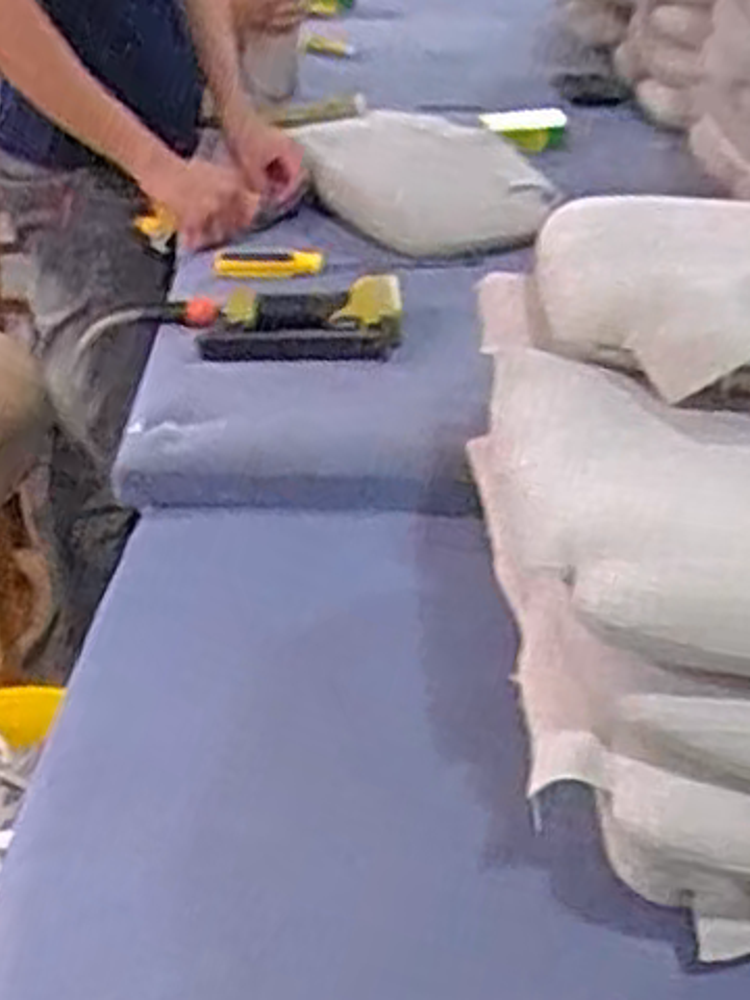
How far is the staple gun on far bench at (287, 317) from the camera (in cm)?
126.5
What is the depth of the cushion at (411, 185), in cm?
157.0
